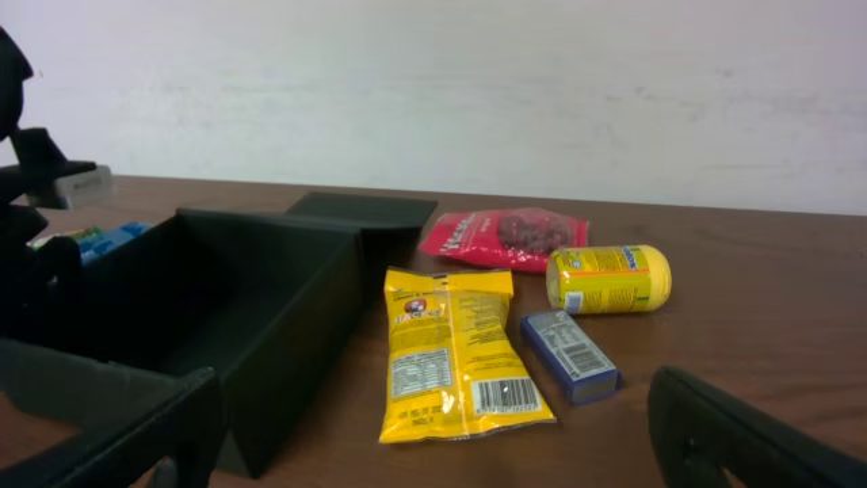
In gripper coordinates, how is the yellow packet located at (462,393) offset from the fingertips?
20 mm right, 136 mm down and 146 mm forward
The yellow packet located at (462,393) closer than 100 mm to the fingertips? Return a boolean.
False
